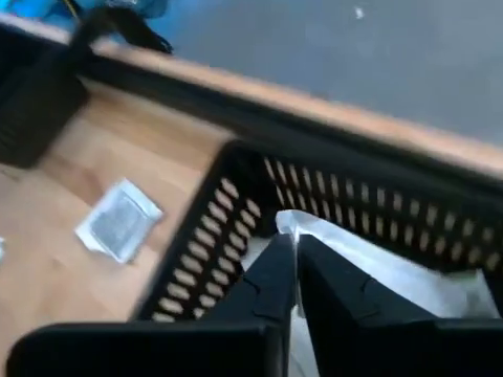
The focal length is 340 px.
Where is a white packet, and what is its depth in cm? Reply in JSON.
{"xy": [111, 231], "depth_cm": 22.6}
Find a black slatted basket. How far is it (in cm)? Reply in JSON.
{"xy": [461, 225], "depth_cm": 13.1}
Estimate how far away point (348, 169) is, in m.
0.135
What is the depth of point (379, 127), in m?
0.188
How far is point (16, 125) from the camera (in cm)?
25.9
